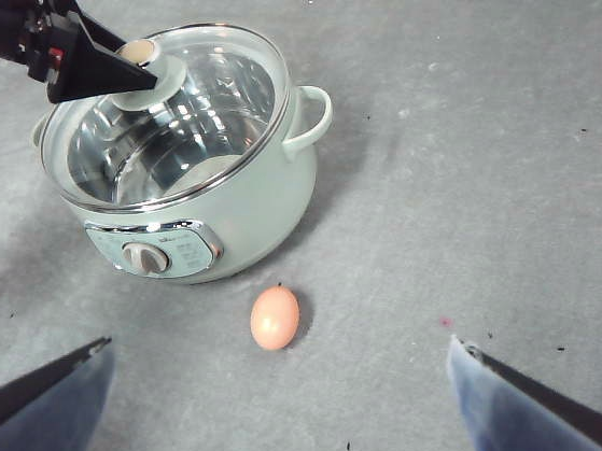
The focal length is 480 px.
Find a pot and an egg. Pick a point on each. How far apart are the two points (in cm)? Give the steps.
Pot: pixel (253, 215), depth ≈ 41.5 cm
Egg: pixel (275, 316), depth ≈ 41.3 cm
Offset across the image ≈ 8.9 cm
Depth offset = 41.5 − 41.3 = 0.2 cm
Total distance = √(offset across the image² + depth offset²) = √(8.9² + 0.2²) = 8.9 cm
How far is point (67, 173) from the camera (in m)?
0.439
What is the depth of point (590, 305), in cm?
39.3
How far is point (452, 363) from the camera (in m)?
0.135
